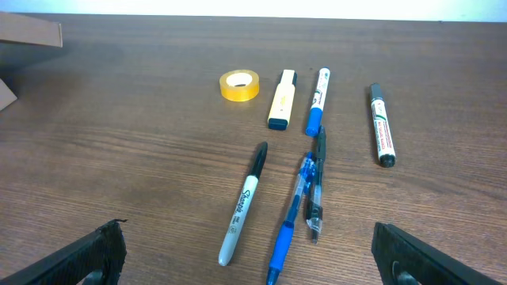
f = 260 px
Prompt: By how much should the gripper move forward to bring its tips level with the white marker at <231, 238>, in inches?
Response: 3.7 inches

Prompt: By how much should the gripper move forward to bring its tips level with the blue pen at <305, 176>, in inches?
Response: 5.9 inches

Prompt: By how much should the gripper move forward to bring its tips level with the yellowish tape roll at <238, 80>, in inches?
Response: 12.1 inches

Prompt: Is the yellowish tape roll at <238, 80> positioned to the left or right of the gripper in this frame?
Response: left

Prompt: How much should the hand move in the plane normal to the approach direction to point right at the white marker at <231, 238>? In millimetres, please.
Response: 17 millimetres to the left, then 95 millimetres down

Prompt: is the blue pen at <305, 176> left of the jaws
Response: no

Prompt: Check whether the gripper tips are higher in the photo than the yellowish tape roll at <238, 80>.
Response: no

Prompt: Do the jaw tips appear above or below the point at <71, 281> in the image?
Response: above

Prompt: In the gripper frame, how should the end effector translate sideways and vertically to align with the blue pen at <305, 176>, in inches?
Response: 2.1 inches to the right, then 2.7 inches down

